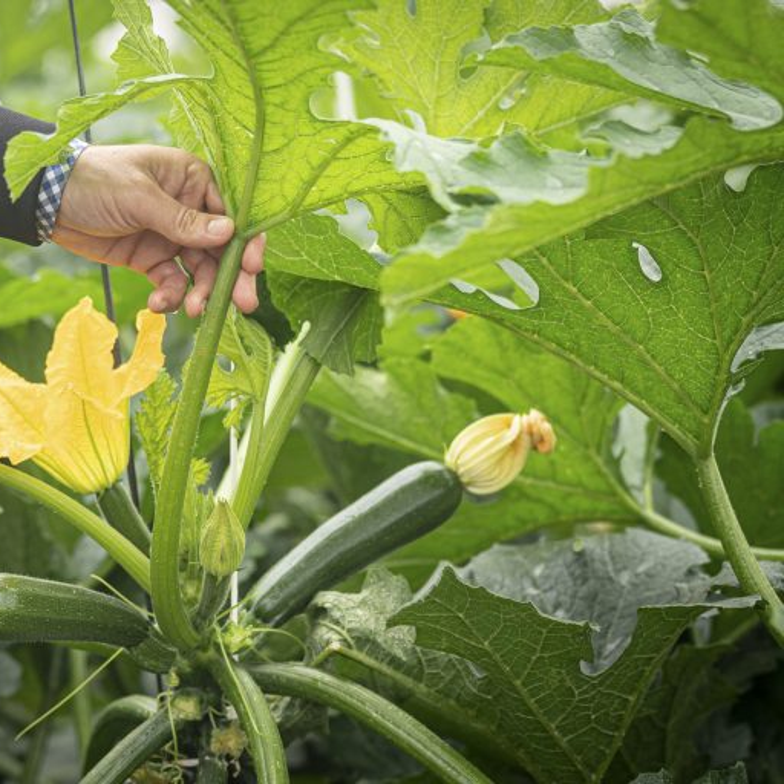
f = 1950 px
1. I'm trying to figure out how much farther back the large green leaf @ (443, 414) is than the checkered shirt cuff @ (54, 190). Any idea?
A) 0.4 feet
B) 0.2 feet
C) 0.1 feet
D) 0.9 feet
D)
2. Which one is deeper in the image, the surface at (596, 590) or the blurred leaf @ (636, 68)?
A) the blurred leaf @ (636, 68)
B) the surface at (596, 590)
B)
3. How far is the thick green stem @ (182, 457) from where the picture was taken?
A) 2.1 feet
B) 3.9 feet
B)
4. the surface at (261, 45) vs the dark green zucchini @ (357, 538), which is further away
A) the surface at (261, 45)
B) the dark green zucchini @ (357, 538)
B)
